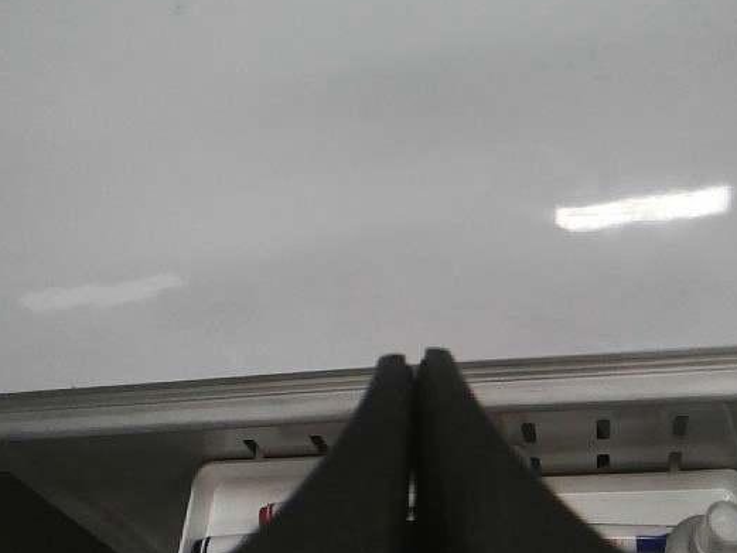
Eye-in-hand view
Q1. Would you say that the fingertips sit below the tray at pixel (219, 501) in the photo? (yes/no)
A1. No

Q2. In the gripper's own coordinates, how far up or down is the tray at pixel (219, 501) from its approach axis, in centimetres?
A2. Down: 24.4 cm

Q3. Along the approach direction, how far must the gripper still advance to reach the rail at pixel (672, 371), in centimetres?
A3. 12.1 cm

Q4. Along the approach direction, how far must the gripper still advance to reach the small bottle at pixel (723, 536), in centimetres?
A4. 11.4 cm

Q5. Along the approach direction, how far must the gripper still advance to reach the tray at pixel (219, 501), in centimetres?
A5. 24.3 cm

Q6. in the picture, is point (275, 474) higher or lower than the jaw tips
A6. Lower

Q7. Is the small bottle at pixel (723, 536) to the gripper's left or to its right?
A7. Right

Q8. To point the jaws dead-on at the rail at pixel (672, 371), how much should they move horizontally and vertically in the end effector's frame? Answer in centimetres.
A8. Right: 9.3 cm / down: 7.3 cm

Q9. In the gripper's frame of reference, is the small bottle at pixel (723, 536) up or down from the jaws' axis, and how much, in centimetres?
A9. Down: 14.5 cm

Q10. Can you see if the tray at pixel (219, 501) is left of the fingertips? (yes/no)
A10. Yes

